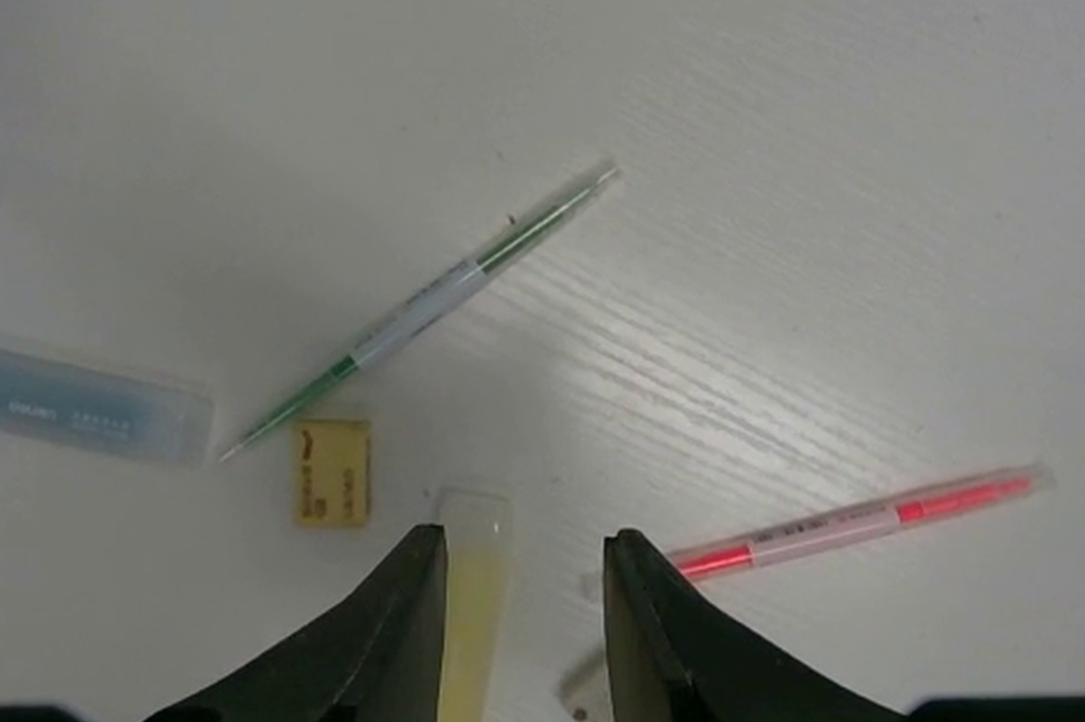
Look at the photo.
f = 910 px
> In this gripper camera view, is the small yellow eraser-like block seen at <329, 452> narrow enough to fit between fingers that open to 9 millimetres?
Nope.
> Should the small yellow eraser-like block seen at <329, 452> be slid right or left to be centred horizontally, assuming the camera doesn't move?
right
> How must the thin green pen seen at <473, 274> translate in the camera frame (left/right, up/down, forward/back) to arrive where the small yellow eraser-like block seen at <329, 452> is? Answer in mm. Positive means right and up and forward.
-43, -55, -6
